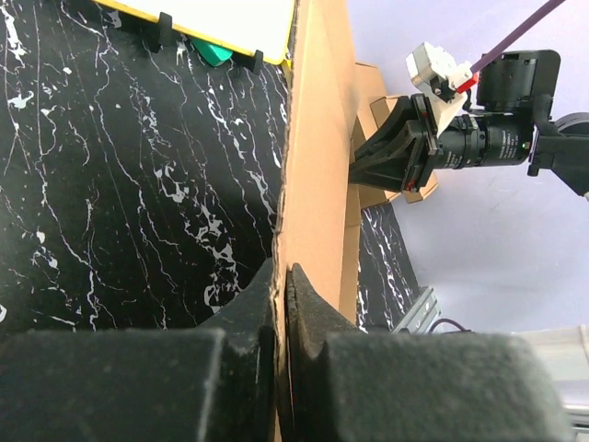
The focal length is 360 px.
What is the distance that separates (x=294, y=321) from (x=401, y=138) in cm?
33.4

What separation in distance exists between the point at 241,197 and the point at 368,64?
43.6cm

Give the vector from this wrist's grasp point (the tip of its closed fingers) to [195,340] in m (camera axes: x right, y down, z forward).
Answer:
(-0.007, -0.008, -0.116)

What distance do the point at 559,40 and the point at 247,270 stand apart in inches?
26.19

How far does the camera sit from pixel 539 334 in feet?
1.579

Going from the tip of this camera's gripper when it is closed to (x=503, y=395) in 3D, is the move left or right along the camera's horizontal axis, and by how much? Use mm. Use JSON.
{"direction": "right", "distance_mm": 20}

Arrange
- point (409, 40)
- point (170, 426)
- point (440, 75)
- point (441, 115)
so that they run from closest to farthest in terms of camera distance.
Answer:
1. point (170, 426)
2. point (440, 75)
3. point (441, 115)
4. point (409, 40)

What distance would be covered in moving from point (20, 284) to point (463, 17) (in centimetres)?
81.4

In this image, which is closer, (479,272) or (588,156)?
(588,156)

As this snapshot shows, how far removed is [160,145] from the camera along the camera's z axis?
37.4 centimetres

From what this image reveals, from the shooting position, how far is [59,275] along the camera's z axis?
0.276 meters

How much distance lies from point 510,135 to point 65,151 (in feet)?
1.402

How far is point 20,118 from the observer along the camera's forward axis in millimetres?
281

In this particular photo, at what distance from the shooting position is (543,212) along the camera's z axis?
26.78 inches

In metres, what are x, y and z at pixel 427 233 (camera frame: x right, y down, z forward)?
(0.315, 0.023, 0.811)

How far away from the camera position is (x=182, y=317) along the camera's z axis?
1.138 ft

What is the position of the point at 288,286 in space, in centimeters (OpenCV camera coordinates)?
(0.0, 2.0, 11.2)

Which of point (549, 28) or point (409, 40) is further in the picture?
point (409, 40)

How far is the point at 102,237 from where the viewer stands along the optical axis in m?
0.307

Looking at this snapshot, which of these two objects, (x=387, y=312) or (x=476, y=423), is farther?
(x=387, y=312)

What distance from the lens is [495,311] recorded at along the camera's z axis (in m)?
0.772

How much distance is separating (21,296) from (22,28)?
0.222 metres

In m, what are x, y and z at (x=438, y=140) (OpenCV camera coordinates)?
(0.157, -0.086, 0.373)

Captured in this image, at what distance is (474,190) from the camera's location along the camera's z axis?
738 millimetres

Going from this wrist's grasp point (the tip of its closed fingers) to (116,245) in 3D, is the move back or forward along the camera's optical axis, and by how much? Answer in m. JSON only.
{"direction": "forward", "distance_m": 0.165}

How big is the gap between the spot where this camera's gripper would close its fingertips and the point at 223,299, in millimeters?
256

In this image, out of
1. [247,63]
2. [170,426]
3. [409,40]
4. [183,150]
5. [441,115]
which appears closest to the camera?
[170,426]
